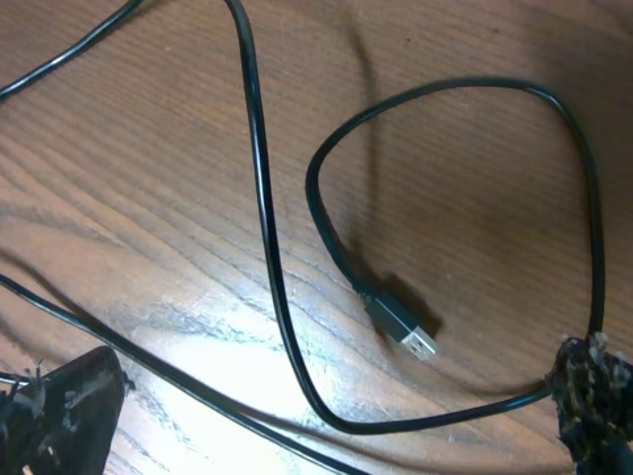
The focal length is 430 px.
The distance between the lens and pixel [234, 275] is 20 centimetres.
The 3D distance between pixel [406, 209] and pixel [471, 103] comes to 5 centimetres.
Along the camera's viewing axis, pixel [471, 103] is 19 centimetres out.
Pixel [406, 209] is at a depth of 19 centimetres.
